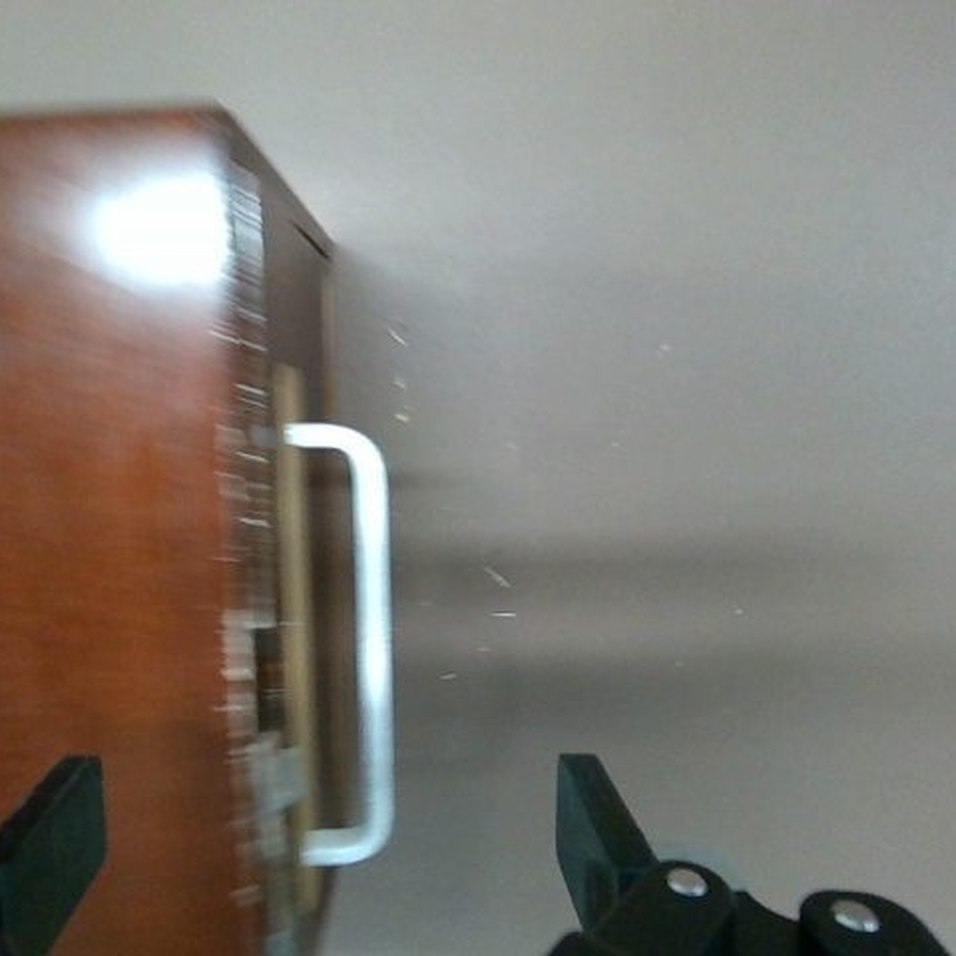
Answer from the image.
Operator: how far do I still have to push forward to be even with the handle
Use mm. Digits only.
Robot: 144
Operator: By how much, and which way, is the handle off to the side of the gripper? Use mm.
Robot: 12 to the left
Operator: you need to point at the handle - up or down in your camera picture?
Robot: down
